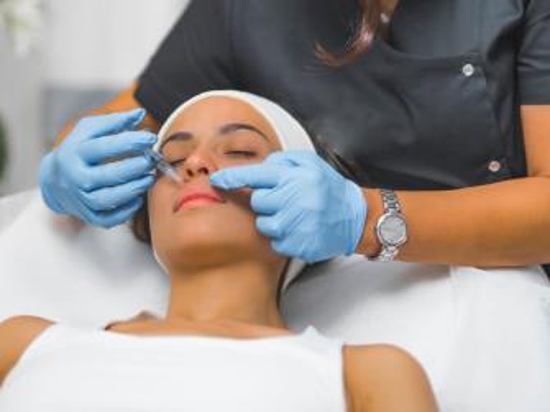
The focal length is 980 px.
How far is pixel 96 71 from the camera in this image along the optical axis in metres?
2.68

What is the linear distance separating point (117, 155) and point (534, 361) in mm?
533

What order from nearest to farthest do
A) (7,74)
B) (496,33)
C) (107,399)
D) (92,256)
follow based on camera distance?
(107,399) → (496,33) → (92,256) → (7,74)

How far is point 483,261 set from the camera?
1.06 metres

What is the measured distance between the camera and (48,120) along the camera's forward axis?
277 cm

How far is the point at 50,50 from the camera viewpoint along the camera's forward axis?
2717 mm

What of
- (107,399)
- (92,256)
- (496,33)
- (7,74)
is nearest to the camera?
(107,399)

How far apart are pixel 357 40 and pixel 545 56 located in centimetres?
23

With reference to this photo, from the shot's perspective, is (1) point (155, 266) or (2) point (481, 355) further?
(1) point (155, 266)

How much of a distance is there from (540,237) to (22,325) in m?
0.58

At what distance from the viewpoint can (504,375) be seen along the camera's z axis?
1.08 m

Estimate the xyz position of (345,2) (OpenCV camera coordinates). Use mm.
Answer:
(91, -264, 1261)

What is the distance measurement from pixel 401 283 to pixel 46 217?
49cm

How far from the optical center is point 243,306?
1.13 m

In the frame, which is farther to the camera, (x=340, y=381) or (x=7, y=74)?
(x=7, y=74)

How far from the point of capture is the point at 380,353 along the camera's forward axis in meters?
1.00

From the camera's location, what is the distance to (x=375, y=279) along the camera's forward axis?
1.25 metres

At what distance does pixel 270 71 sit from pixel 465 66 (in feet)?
0.86

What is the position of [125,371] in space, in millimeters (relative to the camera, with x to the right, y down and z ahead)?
(-148, 165, 983)

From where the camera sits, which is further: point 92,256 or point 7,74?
point 7,74

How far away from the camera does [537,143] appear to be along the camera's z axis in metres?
1.07

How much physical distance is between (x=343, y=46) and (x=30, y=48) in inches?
63.5

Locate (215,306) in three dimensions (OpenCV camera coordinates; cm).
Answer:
(-7, 11, 112)
